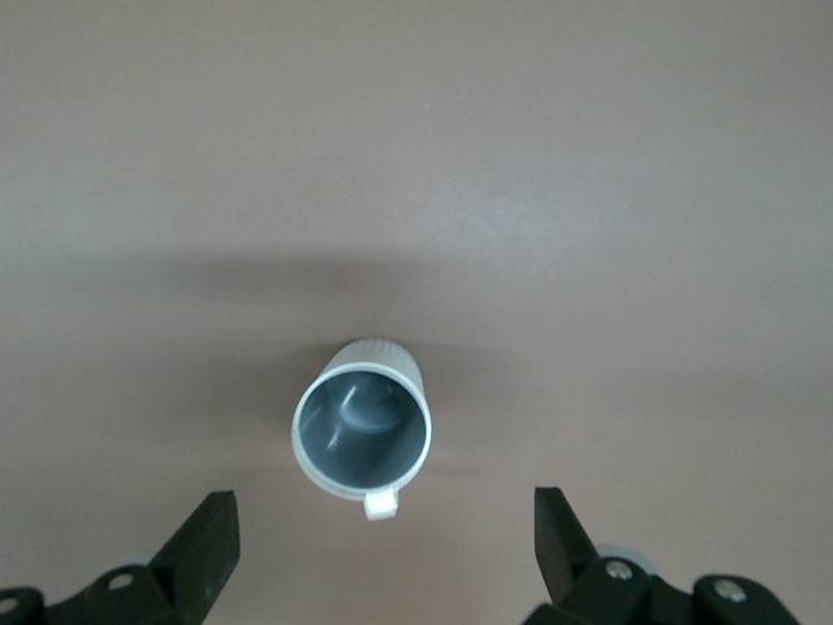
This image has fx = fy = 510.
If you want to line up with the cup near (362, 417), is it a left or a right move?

left

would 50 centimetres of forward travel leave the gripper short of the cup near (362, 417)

no

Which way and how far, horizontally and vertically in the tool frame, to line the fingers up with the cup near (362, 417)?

left by 3.1 centimetres, then down by 4.4 centimetres

